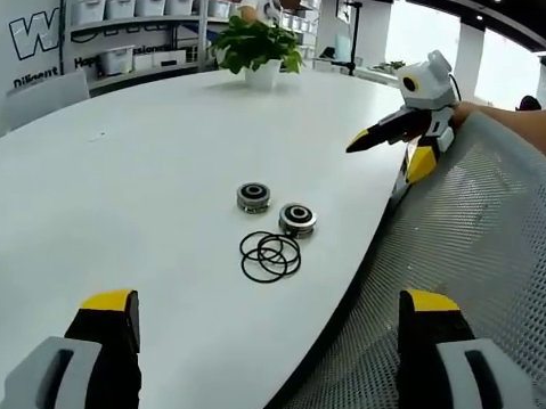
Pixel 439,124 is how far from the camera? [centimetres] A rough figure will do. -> About 24 centimetres
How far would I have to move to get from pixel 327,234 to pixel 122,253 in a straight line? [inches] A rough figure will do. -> About 9 inches
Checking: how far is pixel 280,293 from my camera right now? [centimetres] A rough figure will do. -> About 21 centimetres
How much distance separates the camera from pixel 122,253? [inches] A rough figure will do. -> About 9 inches
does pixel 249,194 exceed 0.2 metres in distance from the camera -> Yes
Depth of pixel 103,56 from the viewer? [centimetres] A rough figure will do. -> About 158 centimetres
